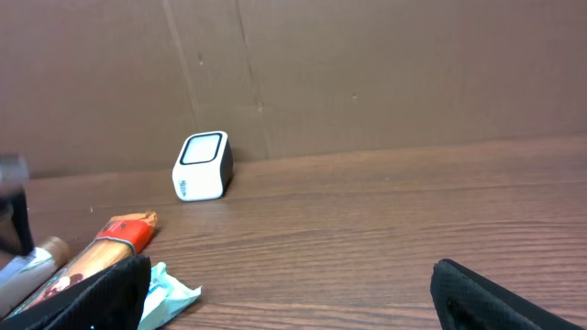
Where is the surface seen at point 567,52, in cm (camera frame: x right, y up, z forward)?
(46.4, 18.7, 49.6)

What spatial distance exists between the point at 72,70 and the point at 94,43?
92mm

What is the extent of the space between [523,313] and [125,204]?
63.3 centimetres

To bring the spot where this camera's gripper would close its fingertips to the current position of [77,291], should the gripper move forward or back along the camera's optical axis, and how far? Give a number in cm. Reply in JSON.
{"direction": "back", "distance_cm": 2.7}

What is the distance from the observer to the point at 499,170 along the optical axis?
18.62 inches

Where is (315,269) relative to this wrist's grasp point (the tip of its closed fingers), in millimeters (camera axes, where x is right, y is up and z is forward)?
(29, -88, 249)

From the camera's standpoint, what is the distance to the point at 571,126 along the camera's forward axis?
21.37 inches

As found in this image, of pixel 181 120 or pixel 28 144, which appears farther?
pixel 28 144

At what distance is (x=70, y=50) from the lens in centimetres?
64.1

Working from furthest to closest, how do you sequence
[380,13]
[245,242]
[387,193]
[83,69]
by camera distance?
[83,69]
[380,13]
[387,193]
[245,242]

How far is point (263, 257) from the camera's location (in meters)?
0.377

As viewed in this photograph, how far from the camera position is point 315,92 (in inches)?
23.31

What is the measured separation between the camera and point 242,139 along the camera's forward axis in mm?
663

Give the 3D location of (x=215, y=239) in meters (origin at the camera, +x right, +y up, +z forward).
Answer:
(-0.108, -0.109, 0.426)

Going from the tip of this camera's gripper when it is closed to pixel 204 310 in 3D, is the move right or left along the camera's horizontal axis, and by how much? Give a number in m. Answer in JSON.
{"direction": "left", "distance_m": 0.092}

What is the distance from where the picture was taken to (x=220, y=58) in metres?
0.594

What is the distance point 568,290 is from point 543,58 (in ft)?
1.367

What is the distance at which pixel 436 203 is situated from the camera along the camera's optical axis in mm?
422

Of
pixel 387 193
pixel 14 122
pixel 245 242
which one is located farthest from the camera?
pixel 14 122

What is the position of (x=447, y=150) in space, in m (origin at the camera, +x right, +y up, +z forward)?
(0.296, 0.025, 0.562)

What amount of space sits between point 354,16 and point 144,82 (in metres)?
0.455

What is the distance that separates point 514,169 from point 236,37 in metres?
0.534

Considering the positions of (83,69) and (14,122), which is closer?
(83,69)

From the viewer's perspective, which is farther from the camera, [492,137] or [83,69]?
[83,69]

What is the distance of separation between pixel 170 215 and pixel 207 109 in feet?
0.823

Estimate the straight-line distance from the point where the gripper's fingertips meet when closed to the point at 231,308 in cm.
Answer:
25.5

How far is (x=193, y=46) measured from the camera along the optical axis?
0.593 meters
